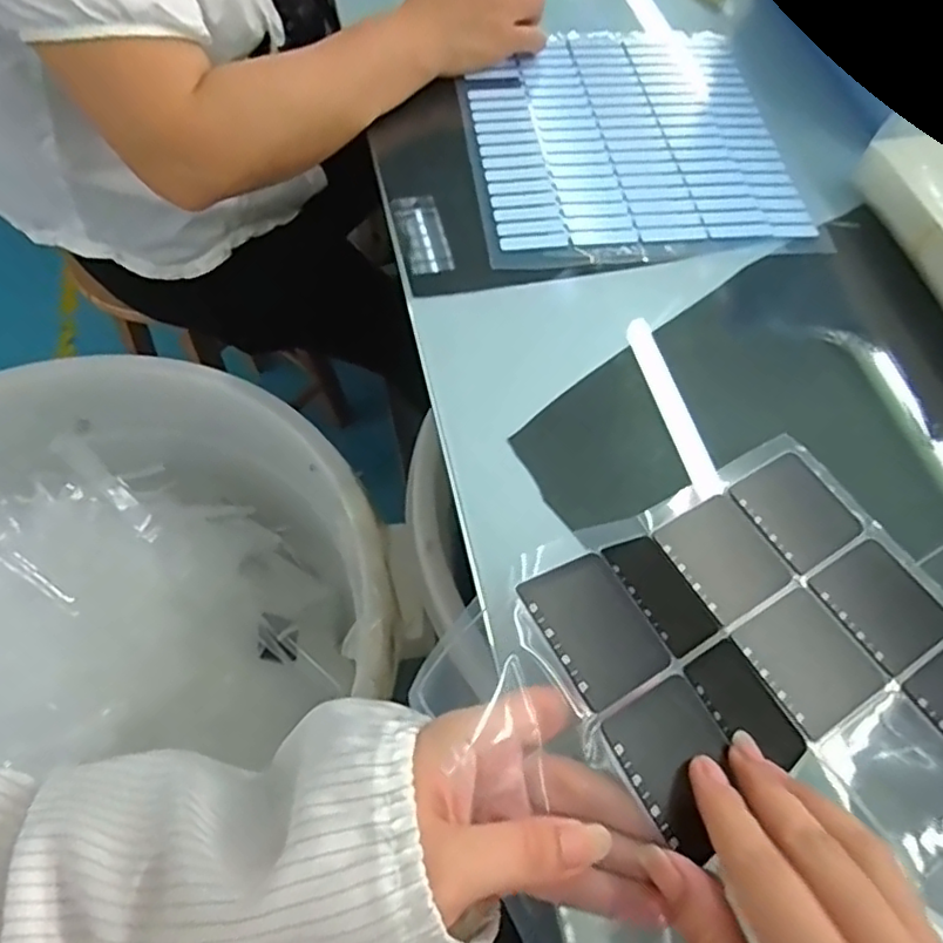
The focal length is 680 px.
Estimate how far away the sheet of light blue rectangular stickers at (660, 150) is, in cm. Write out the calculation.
Edges: (467, 152), (780, 152)
Real size ≈ 24.3 cm
Size in the image = 780 - 467 = 313 px
Distance from the camera = focal length × real size / size in the image = 680 × 24.3 / 313 = 52.8 cm
